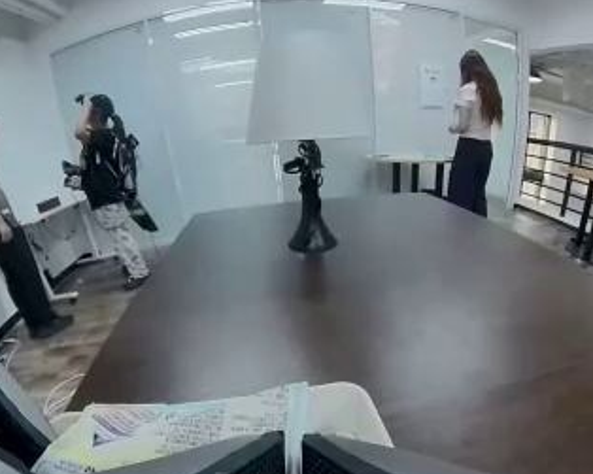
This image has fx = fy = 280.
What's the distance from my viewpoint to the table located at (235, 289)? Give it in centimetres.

I'd say 40.1 centimetres.

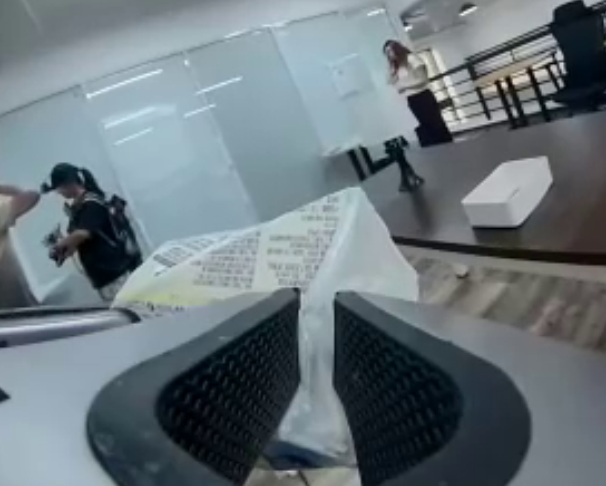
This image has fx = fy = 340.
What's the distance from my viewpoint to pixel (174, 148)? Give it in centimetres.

I'd say 305.5 centimetres.

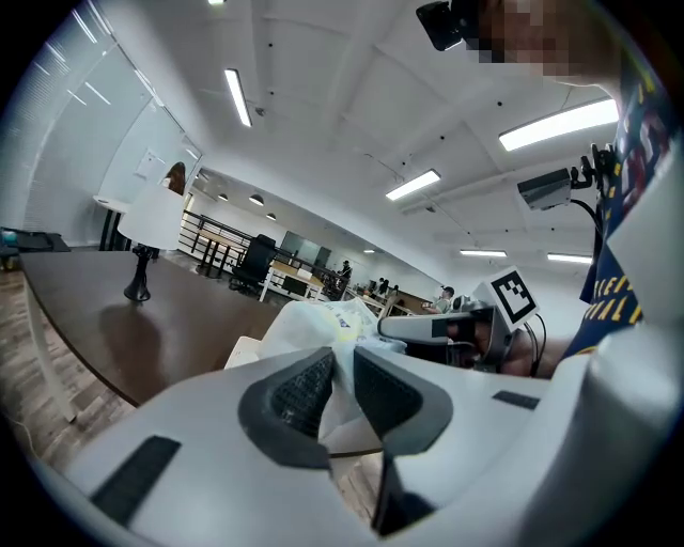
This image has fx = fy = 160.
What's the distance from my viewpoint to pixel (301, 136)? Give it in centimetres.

I'd say 292.2 centimetres.

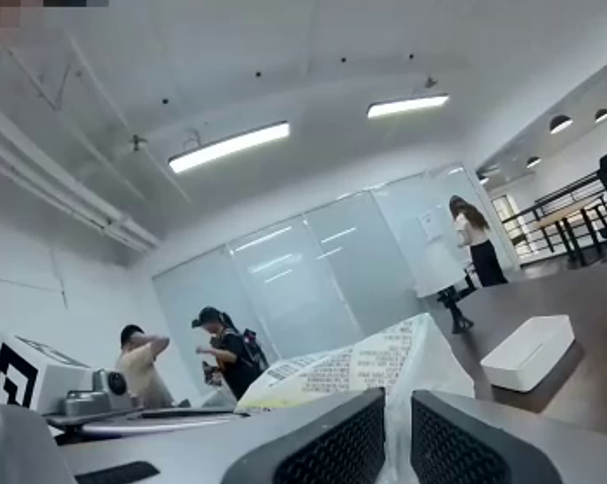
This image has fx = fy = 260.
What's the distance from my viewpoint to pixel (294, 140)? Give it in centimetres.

I'd say 378.7 centimetres.

